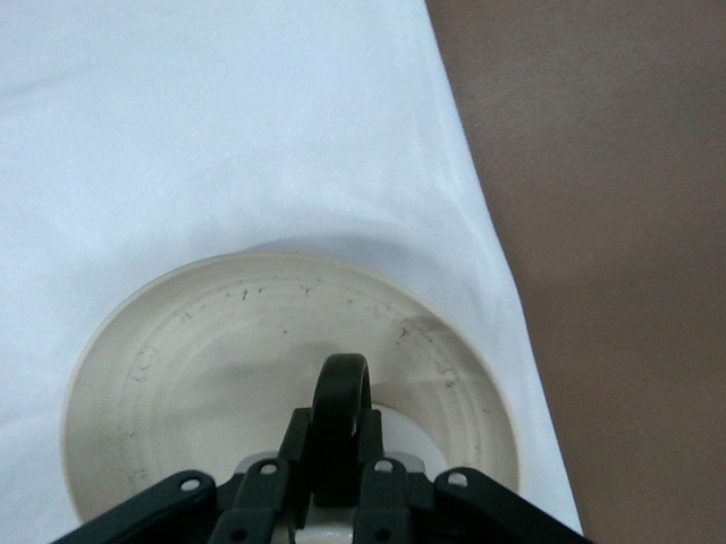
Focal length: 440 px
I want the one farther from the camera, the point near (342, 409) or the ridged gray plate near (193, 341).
The ridged gray plate
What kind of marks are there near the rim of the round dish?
There are small, dark, scratch-like marks scattered in a ring around it.
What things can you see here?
A plate, white cloth, brown surface and black gripper
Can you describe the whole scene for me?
A pale, off-white plate rests on a white cloth, with a black gripper reaching in over it from the bottom edge. Something small and white is partly hidden behind the gripper. To the right of the cloth is a plain brown surface.
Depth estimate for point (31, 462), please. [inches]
10.2 inches
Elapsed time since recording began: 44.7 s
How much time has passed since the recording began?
44.7 s
